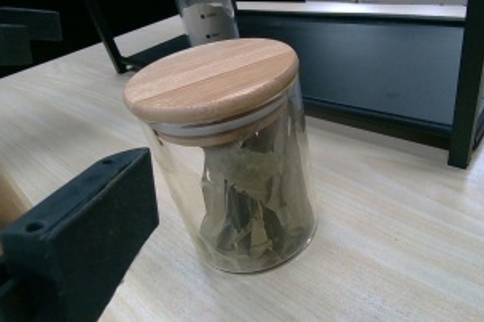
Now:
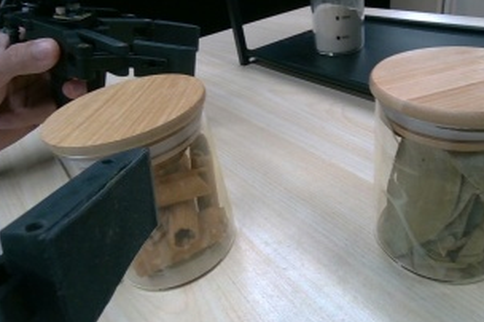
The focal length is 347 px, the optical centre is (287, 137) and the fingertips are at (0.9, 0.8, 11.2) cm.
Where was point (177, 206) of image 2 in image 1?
out of view
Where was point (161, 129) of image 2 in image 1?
out of view
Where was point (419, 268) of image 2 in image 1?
[220, 264]
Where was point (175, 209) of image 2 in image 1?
out of view
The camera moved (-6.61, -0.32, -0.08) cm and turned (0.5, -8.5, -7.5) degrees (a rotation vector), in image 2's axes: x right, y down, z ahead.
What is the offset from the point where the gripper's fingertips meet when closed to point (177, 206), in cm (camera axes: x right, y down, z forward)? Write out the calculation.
Same point in image 1: out of view, so can't triangulate
Depth ≈ 13.6 cm
Right of the camera = (x − centre x) × depth / focal length = (177 − 287) × 13.6 / 347 = -4.3 cm
Down from the camera = (y − centre y) × depth / focal length = (206 − 137) × 13.6 / 347 = 2.7 cm
Offset = (right, down, depth) − fingertips = (-4.3, 2.7, 13.6) − (0.9, 0.8, 11.2) = (-5.2, 1.9, 2.4) cm
Between the fingers? no
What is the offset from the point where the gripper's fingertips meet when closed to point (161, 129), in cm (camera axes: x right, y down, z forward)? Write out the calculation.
Same point in image 1: out of view, so can't triangulate
Depth ≈ 11.9 cm
Right of the camera = (x − centre x) × depth / focal length = (161 − 287) × 11.9 / 347 = -4.3 cm
Down from the camera = (y − centre y) × depth / focal length = (129 − 137) × 11.9 / 347 = -0.3 cm
Offset = (right, down, depth) − fingertips = (-4.3, -0.3, 11.9) − (0.9, 0.8, 11.2) = (-5.2, -1.1, 0.7) cm
Between the fingers? no
